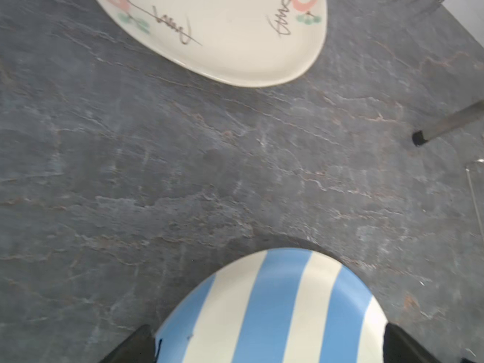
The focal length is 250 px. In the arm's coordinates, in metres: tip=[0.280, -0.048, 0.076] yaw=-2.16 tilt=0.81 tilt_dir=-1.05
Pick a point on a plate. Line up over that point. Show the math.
Plate: pixel (240, 27)
Where the gripper would land: (223, 308)
Gap right in the image ≈ 0.005 m
Gap up in the image ≈ 0.199 m
Image right, in the arm's axes = (cos(yaw), sin(yaw)) = (cos(-2.16), sin(-2.16)) = (-0.556, -0.831)
Image up, in the arm's axes = (-sin(yaw), cos(yaw)) = (0.831, -0.556)
Move = gap right × image right + gap up × image up = 0.005 × (-0.556, -0.831) + 0.199 × (0.831, -0.556) = (0.163, -0.115) m
Target = tip + move = (0.280, -0.048) + (0.163, -0.115) = (0.443, -0.163) m
Distance to move = √(0.163² + (-0.115)²) = 0.199 m
Lined up already (within 0.02 m)? 0.199 ≥ 0.02, so no
